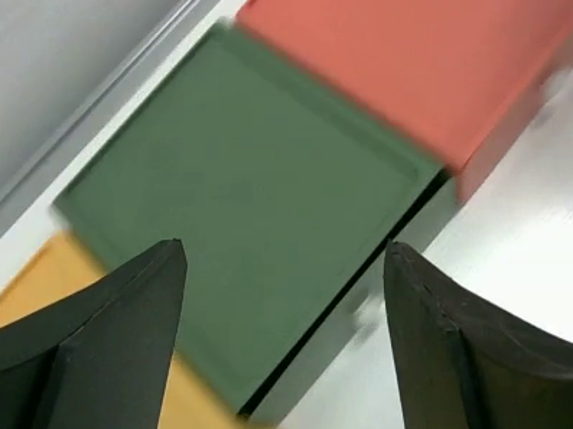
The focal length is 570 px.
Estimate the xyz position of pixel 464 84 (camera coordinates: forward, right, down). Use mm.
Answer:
(337, 108, -79)

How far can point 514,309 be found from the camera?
14.25 inches

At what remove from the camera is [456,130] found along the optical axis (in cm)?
32.9

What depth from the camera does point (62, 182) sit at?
1.616ft

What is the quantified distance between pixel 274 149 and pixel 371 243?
89 mm

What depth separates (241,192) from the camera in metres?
0.36

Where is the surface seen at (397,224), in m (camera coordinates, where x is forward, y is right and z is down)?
(0.330, 0.065, 0.006)

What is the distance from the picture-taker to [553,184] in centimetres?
37.7

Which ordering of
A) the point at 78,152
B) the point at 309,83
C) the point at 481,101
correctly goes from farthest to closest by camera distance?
the point at 78,152 > the point at 309,83 > the point at 481,101

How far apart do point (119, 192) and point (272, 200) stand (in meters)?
0.11

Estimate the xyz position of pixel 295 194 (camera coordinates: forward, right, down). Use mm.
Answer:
(348, 6, -13)

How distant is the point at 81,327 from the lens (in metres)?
0.09

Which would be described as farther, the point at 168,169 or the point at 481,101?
the point at 168,169

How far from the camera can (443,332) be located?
8.5 centimetres

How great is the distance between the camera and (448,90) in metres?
0.34

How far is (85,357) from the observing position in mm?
86

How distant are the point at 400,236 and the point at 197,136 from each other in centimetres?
15.2

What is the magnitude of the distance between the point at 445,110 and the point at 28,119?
0.37 meters

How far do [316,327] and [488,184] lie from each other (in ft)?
0.53

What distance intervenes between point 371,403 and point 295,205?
13.9 centimetres

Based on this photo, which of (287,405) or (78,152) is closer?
(287,405)

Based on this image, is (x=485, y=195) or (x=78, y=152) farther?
(x=78, y=152)

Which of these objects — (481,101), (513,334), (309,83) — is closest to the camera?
(513,334)
